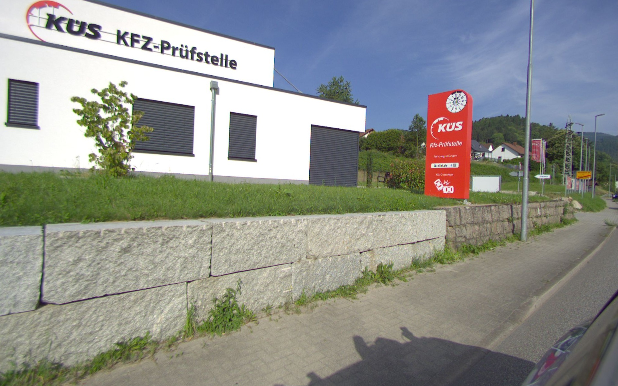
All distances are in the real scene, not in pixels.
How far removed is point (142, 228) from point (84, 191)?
158cm

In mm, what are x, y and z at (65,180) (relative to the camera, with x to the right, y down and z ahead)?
(-3182, -115, 4246)

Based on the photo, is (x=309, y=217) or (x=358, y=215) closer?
(x=309, y=217)

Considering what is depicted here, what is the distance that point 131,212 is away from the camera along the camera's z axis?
3.11 metres

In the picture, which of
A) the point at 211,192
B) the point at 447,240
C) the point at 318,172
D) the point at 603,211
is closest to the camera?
the point at 211,192

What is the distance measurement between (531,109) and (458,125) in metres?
1.81

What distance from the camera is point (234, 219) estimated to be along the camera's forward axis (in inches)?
129

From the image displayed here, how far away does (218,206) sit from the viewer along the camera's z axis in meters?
3.86

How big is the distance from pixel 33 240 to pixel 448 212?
6.52 metres

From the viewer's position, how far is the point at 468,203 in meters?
8.35

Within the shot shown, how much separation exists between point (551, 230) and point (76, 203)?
1291cm

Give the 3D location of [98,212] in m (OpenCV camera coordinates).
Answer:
(-1.88, 0.20, 2.91)

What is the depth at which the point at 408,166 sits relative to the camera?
45.0 feet

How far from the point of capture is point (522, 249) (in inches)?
285

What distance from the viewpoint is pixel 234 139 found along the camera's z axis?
34.4 feet

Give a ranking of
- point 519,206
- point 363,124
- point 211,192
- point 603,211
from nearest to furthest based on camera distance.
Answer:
1. point 211,192
2. point 519,206
3. point 363,124
4. point 603,211

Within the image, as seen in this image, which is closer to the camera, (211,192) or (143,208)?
(143,208)

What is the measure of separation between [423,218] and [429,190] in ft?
13.9

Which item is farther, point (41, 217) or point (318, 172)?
point (318, 172)

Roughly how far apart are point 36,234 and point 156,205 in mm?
1222

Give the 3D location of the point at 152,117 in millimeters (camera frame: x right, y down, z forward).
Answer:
(-4445, -2030, 9340)

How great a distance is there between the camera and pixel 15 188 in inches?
136

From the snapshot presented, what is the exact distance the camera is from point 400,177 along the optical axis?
13.5 meters
